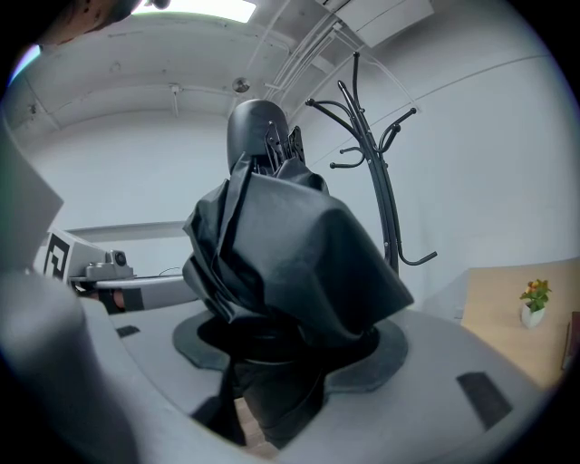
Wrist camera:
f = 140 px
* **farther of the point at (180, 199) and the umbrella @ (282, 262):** the point at (180, 199)
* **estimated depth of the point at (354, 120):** 361mm
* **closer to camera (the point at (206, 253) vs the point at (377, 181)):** the point at (206, 253)
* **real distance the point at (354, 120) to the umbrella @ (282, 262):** 533mm
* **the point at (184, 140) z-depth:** 1266mm
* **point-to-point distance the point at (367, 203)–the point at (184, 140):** 2211mm
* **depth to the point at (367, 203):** 1193mm
